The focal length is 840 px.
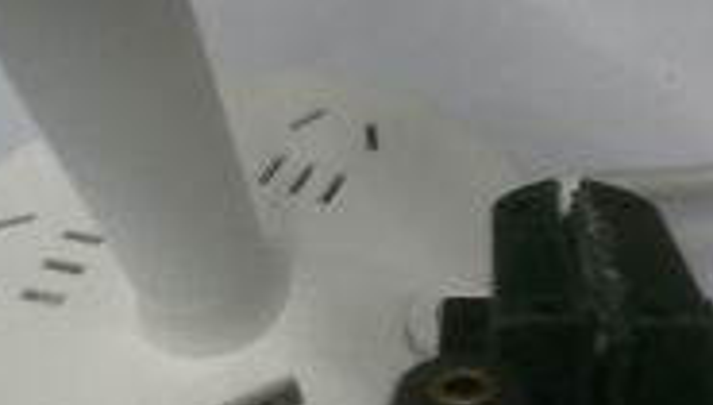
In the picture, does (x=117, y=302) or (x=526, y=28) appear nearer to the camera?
(x=117, y=302)

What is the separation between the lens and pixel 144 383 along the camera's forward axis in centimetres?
13.1

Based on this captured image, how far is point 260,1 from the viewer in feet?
0.801

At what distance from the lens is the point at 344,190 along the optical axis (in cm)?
15.2

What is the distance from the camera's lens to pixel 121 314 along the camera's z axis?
0.140m

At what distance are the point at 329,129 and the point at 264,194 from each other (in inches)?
0.77

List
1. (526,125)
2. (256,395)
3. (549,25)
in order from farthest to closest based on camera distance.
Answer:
(549,25), (526,125), (256,395)

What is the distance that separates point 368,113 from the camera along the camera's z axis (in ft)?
0.544

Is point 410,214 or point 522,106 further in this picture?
point 522,106

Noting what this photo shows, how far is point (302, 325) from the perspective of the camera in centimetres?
13.4

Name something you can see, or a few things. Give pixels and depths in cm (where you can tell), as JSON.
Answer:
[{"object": "small button", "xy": [425, 314]}, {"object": "plain white stem", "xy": [102, 40], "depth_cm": 9.3}]

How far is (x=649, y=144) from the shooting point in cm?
19.2

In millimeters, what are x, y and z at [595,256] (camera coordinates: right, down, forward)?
(26, 6, 89)

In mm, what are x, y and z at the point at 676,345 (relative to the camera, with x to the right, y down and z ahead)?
(29, 13, 74)

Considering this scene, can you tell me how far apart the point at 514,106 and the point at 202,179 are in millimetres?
112

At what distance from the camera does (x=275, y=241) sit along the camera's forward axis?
0.146m

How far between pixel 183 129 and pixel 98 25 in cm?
1.8

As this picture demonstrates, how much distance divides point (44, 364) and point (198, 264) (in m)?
0.034
